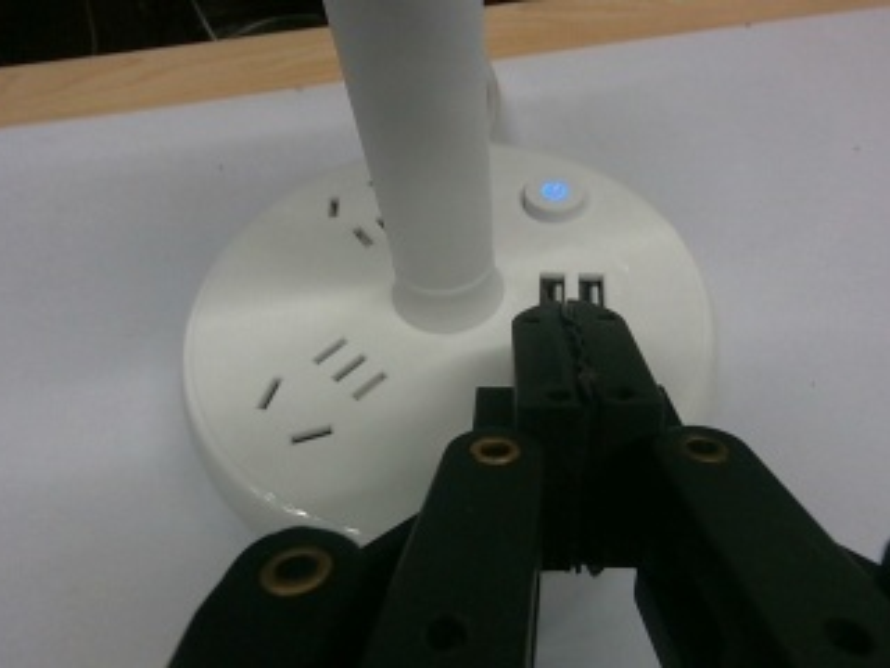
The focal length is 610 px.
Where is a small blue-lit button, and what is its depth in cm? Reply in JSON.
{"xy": [552, 196], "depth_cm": 15.1}
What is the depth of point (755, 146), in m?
0.217
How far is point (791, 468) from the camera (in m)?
0.139
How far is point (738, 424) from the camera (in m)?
0.147
